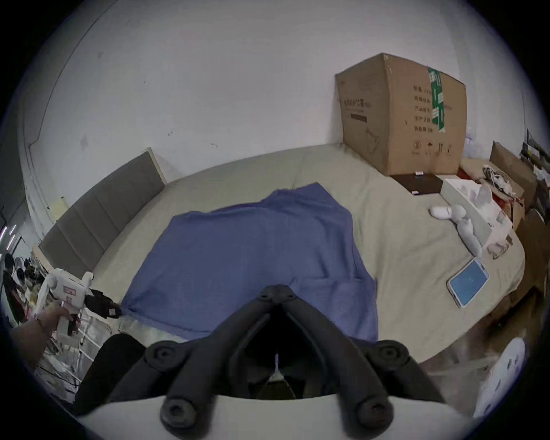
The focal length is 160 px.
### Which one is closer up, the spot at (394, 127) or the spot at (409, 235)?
spot at (409, 235)

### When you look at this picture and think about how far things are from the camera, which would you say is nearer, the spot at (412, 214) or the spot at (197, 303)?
spot at (197, 303)

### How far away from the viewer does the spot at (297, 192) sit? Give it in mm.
515

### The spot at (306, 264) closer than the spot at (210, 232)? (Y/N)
Y

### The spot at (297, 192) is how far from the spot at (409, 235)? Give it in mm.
355

